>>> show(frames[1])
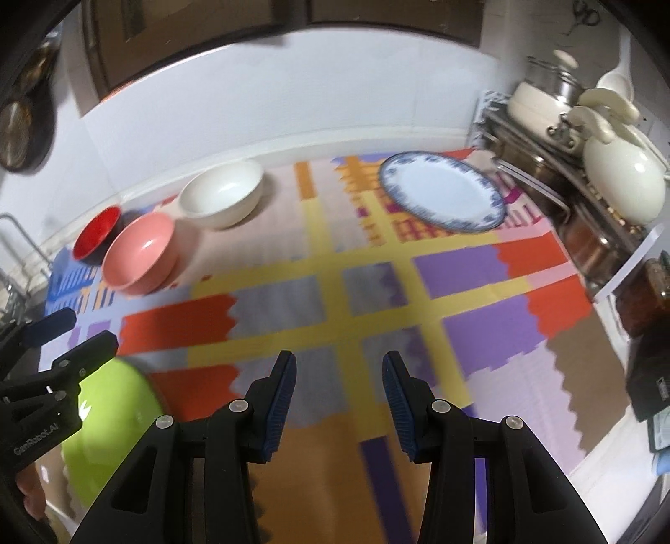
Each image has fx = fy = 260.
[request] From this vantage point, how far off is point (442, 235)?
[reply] About 30.6 cm
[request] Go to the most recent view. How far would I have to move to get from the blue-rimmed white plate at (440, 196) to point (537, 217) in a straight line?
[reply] About 17.6 cm
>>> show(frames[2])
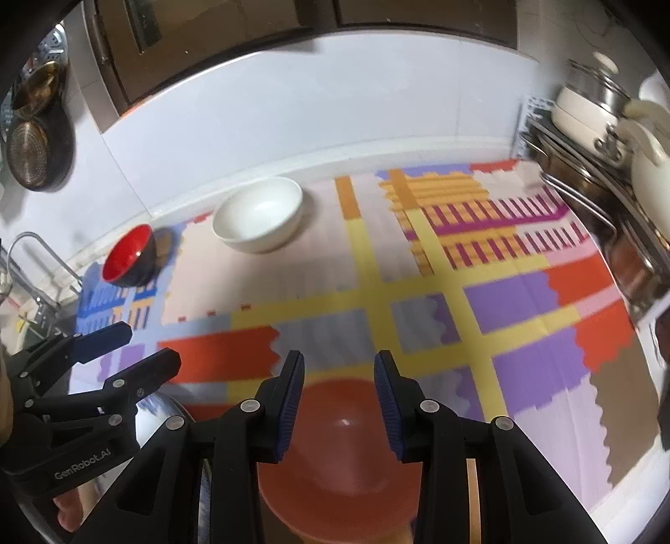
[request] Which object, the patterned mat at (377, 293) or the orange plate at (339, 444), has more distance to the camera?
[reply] The patterned mat
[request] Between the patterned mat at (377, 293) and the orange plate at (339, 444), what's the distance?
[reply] About 15.2 cm
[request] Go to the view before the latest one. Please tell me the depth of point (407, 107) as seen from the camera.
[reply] About 35.1 cm
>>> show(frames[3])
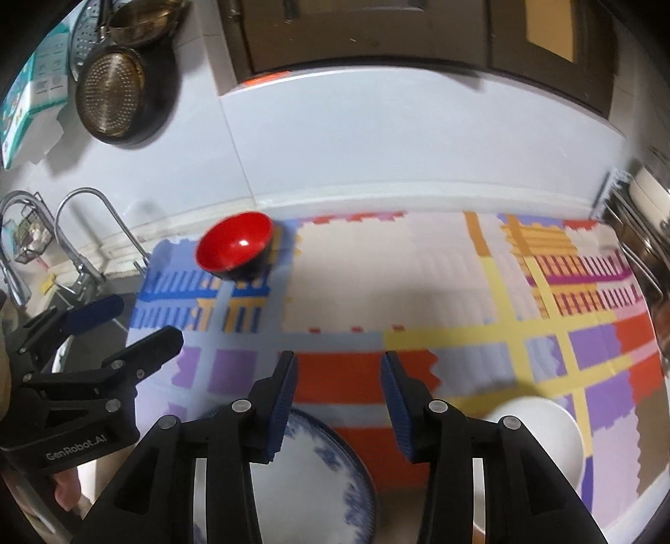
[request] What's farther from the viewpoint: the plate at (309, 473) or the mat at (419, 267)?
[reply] The mat
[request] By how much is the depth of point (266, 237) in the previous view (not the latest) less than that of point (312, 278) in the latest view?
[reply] 6.4 cm
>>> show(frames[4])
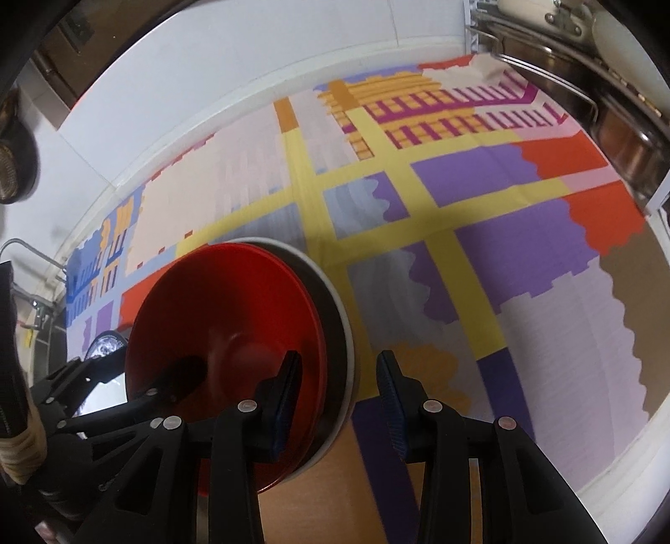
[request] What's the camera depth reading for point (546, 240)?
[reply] About 15.0 cm
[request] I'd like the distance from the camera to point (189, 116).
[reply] About 28.5 cm
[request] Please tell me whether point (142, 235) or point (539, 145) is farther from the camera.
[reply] Point (142, 235)
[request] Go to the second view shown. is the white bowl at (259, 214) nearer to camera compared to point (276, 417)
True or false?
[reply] False
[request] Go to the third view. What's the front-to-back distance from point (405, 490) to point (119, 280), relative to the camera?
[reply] About 25.0 cm
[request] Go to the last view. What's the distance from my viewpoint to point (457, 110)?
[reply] About 22.7 cm
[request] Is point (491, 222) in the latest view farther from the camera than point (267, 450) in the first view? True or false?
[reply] True
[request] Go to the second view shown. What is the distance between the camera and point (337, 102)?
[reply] About 29.1 cm
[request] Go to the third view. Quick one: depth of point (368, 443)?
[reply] About 21.0 cm
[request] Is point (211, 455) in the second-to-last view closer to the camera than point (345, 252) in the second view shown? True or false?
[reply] True
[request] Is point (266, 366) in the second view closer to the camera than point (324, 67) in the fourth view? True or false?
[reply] True
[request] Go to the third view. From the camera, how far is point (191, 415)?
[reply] About 23.7 cm
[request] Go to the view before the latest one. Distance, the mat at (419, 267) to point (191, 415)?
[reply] About 33.9 cm
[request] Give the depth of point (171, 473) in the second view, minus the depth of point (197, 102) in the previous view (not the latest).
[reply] -20.3 cm
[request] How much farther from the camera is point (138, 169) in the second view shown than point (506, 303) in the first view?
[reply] 4.4 cm
